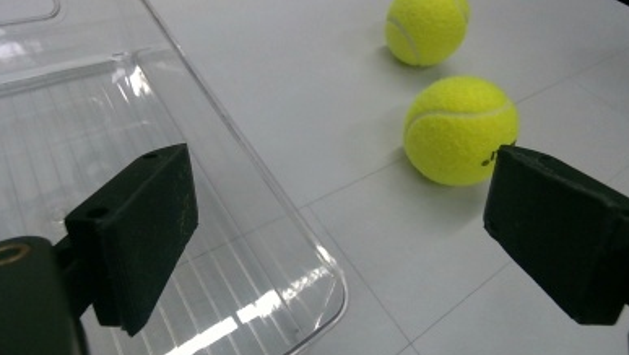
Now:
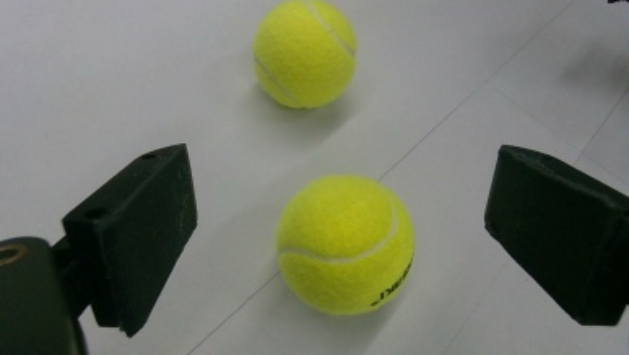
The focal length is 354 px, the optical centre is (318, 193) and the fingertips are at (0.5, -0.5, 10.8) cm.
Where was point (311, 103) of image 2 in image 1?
[427, 58]
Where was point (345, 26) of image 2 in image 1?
[464, 0]
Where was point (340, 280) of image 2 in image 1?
[465, 131]
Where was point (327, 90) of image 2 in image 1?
[444, 44]
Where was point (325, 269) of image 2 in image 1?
[454, 122]
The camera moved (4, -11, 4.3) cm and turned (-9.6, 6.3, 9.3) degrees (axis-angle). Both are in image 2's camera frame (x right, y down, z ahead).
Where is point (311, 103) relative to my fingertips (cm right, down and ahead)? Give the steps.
Match in image 1: (427, 58)
Lens distortion: small
Corrected for the turn = (427, 58) rotated by (9.6, -6.3, -9.3) degrees = (364, -25)
Shift in y = -25 - 103 = -128 px
Pixels from centre = -25 - 193 = -218 px
Depth = (focal length * move down - pixels from centre * move ahead) / shift = (354 * (-11) - (-218) * 4.3) / (-128) = (-3894 - (-937.4)) / (-128) = -2956.6 / (-128) = 23.1 cm
Right of the camera = (x - centre x) * depth / focal length = (311 - 318) * 23.1 / 354 = -0.5 cm
Down from the camera = (y - centre y) * depth / focal length = (103 - 193) * 23.1 / 354 = -5.9 cm
Offset = (right, down, depth) - fingertips = (-0.5, -5.9, 23.1) - (0.5, -0.5, 10.8) = (-1.0, -5.4, 12.3) cm
Would closing now pinch that exact spot? no
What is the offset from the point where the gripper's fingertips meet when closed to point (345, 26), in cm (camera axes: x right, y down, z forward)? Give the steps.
Match in image 1: (464, 0)
Lens distortion: small
Corrected for the turn = (464, 0) rotated by (9.6, -6.3, -9.3) degrees = (395, -97)
Shift in y = -97 - 26 = -123 px
Pixels from centre = -97 - 193 = -290 px
Depth = (focal length * move down - pixels from centre * move ahead) / shift = (354 * (-11) - (-290) * 4.3) / (-123) = (-3894 - (-1247)) / (-123) = -2647 / (-123) = 21.5 cm
Right of the camera = (x - centre x) * depth / focal length = (345 - 318) * 21.5 / 354 = 1.6 cm
Down from the camera = (y - centre y) * depth / focal length = (26 - 193) * 21.5 / 354 = -10.1 cm
Offset = (right, down, depth) - fingertips = (1.6, -10.1, 21.5) - (0.5, -0.5, 10.8) = (1.1, -9.6, 10.7) cm
Would closing now pinch that exact spot? no
